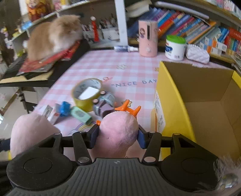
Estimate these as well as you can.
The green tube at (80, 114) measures 2.5cm across.
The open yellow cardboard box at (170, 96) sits 15.6cm from the camera.
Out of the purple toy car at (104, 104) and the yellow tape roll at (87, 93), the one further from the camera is the yellow tape roll.
